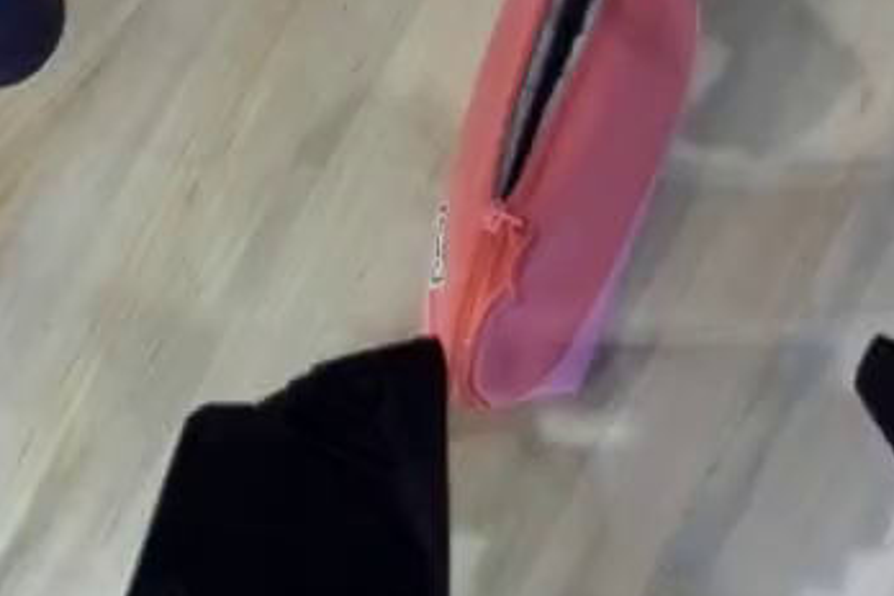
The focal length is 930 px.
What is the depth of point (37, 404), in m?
0.470
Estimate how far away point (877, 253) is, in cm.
41.5
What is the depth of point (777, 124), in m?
0.430
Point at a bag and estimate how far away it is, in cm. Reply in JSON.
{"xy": [589, 57], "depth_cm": 35.7}
